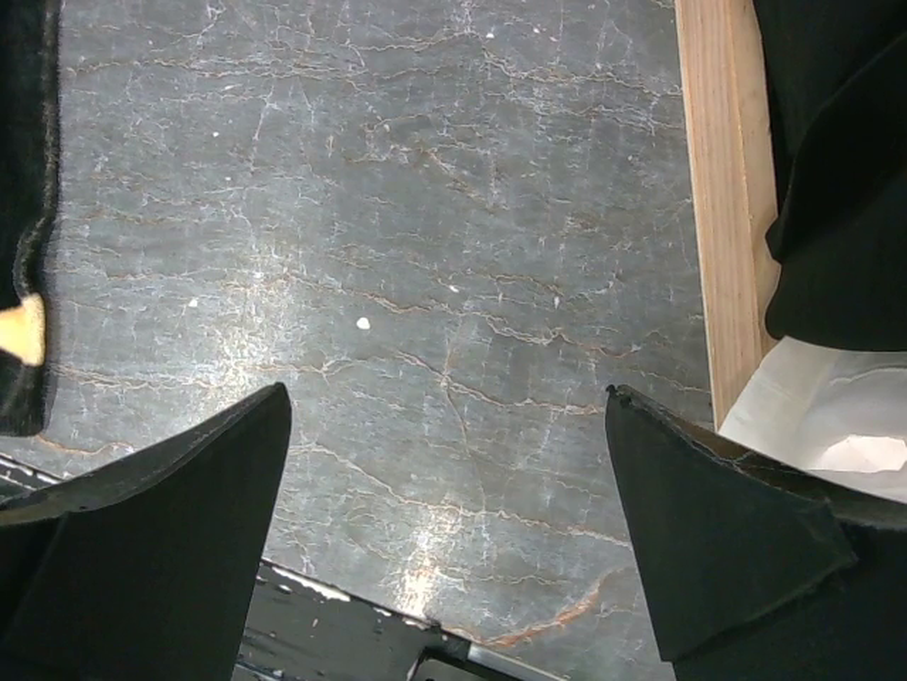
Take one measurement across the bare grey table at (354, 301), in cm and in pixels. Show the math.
True size ≈ 38.0 cm
Edge pixels: (51, 257), (705, 352)
Size in the image = √((705 − 51)² + (352 − 257)²) = 661 px
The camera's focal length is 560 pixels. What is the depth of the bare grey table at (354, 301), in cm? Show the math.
Distance = focal length × true size ÷ size in the image = 560 × 38.0 ÷ 661 = 32.2 cm
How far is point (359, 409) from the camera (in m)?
0.318
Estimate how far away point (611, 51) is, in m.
0.313
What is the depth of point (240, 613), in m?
0.115
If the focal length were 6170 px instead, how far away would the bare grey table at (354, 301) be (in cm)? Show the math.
Distance = focal length × true size ÷ size in the image = 6170 × 38.0 ÷ 661 = 354.7 cm
